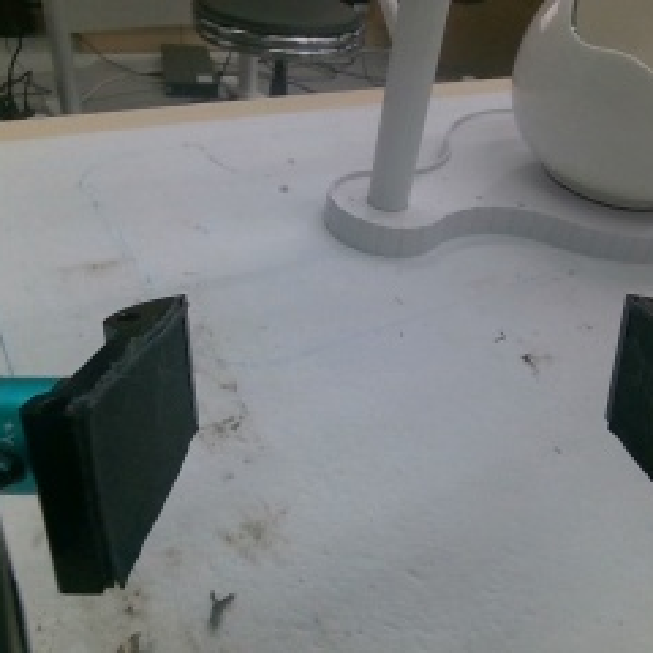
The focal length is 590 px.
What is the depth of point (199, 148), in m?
0.335
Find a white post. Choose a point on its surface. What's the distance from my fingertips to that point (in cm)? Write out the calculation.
Where the fingertips would meet: at (401, 365), depth ≈ 11.4 cm
White post: at (417, 80), depth ≈ 24.7 cm
Ahead = object depth − fingertip depth = 24.7 − 11.4 = 13.3 cm
Right of the fingertips ≈ 1.8 cm
Down from the fingertips ≈ -11.1 cm
Distance = √(ahead² + right² + down²) = √(13.3² + 1.8² + (-11.1)²) = 17.4 cm
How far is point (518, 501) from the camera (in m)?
0.182
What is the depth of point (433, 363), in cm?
22.4
